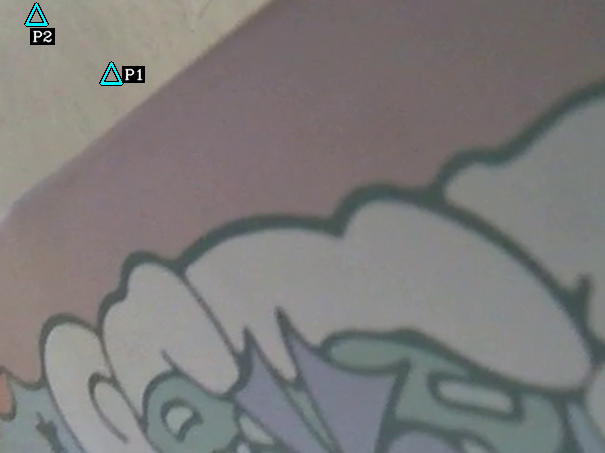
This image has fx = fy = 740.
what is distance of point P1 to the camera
179 millimeters
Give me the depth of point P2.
193 millimeters
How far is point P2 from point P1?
32 millimeters
